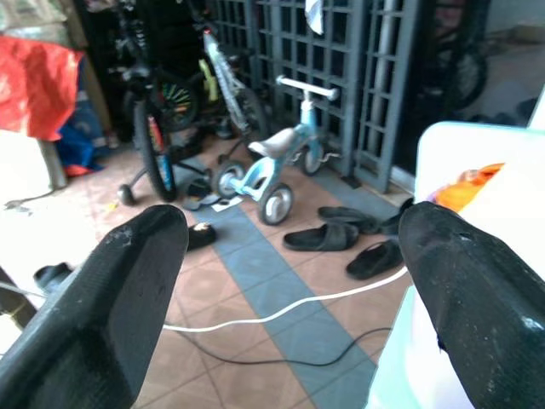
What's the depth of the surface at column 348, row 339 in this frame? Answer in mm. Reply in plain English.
The z-distance from the camera to the surface at column 348, row 339 is 976 millimeters.

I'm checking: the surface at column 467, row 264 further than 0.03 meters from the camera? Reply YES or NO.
YES

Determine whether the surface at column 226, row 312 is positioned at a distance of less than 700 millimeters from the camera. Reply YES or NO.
NO

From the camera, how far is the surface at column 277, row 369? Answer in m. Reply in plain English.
From the lens, the surface at column 277, row 369 is about 0.927 meters away.

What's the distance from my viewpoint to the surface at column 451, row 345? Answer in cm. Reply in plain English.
The z-distance from the camera to the surface at column 451, row 345 is 7.8 centimeters.

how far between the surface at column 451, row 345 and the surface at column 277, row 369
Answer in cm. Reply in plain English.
The surface at column 277, row 369 lies at a distance from the surface at column 451, row 345 of about 94.3 centimeters.

